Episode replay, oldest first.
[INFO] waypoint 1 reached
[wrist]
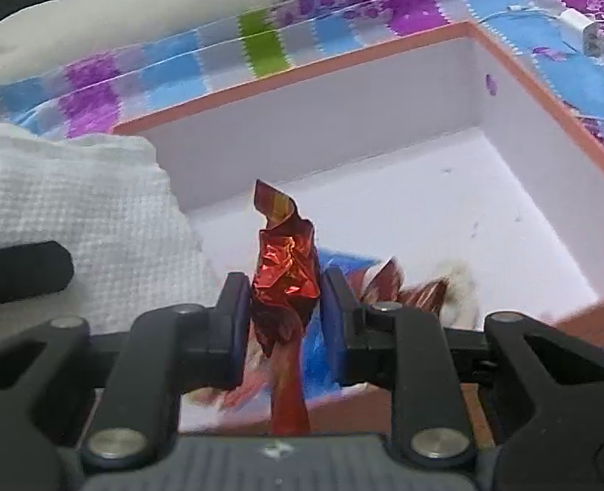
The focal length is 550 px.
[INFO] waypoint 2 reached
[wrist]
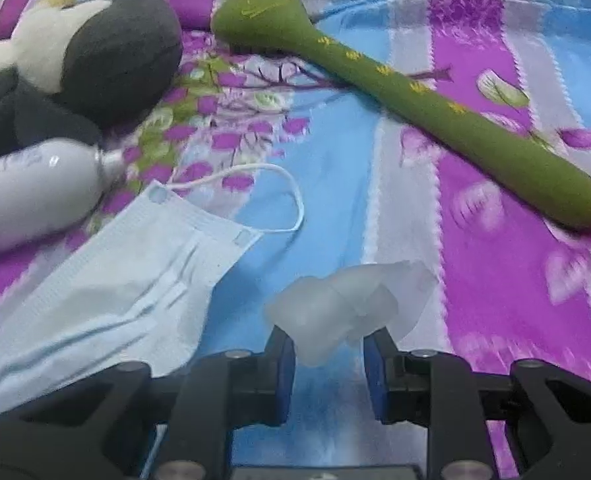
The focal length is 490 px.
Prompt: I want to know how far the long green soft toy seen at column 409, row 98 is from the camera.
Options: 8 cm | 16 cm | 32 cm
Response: 32 cm

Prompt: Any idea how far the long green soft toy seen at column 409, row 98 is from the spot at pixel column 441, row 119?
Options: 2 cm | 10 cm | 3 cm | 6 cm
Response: 3 cm

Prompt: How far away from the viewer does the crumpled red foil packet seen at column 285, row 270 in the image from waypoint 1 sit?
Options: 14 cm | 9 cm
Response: 14 cm

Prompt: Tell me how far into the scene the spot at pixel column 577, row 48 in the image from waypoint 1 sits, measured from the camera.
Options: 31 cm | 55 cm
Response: 55 cm

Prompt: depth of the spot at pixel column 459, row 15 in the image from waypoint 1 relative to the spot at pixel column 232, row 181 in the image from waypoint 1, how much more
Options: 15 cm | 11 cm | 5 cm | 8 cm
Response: 15 cm

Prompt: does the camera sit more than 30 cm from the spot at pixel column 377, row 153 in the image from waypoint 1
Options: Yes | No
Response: Yes

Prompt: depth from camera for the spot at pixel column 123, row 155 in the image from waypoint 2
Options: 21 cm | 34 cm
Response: 34 cm

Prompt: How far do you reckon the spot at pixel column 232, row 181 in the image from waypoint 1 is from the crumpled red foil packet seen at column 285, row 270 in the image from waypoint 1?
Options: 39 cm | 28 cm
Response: 39 cm

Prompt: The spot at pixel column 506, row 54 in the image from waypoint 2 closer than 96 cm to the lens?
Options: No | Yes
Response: Yes

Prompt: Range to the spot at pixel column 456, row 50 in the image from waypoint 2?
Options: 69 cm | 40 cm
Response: 40 cm

